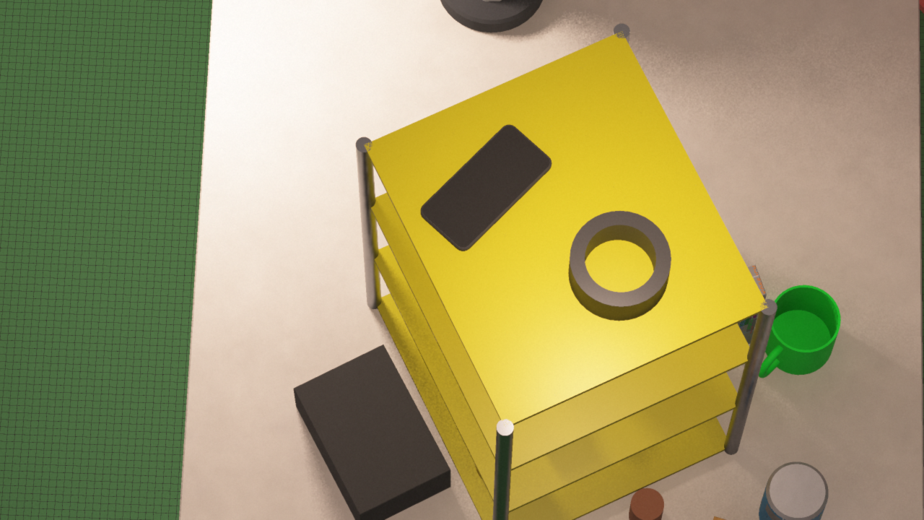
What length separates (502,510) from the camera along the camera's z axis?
13.032ft

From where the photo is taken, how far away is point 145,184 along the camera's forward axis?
5123 mm

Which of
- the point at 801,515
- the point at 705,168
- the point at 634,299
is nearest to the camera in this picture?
the point at 634,299

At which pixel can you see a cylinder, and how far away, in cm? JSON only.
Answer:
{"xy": [646, 505], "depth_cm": 416.2}

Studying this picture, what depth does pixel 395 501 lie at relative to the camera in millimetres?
4157

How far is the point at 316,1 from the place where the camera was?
174.62 inches

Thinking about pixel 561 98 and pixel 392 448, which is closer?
pixel 561 98

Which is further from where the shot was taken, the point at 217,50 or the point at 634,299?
the point at 217,50

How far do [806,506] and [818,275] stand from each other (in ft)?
1.136

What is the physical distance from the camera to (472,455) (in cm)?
404.6

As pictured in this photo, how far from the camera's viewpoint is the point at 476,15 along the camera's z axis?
4392mm

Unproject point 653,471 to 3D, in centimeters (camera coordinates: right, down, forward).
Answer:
(23.2, 25.7, 422.3)

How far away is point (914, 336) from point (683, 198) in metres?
0.623

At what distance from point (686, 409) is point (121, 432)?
47.19 inches

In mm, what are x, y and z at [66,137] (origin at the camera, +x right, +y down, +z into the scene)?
(-584, -181, 5147)

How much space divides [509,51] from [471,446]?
60.5 centimetres

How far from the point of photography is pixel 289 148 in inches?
172.00

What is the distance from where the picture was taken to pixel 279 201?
171.07 inches
